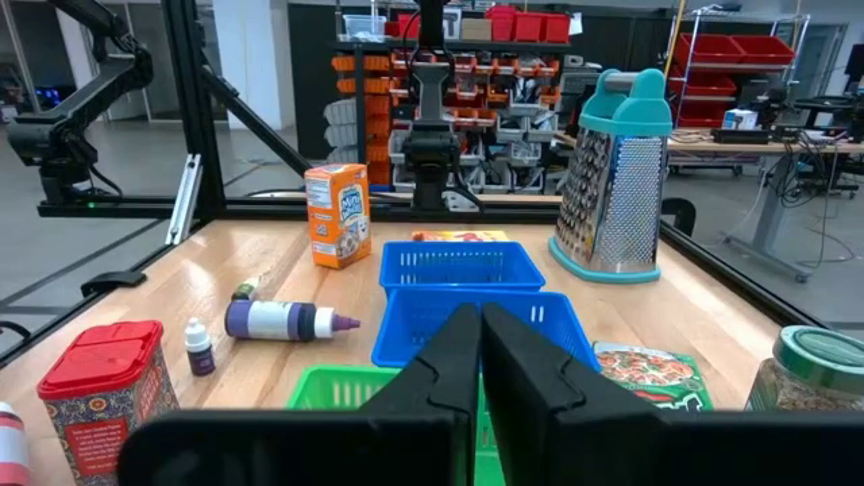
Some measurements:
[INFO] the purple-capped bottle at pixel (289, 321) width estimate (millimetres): 33
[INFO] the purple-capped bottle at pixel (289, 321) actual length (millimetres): 119
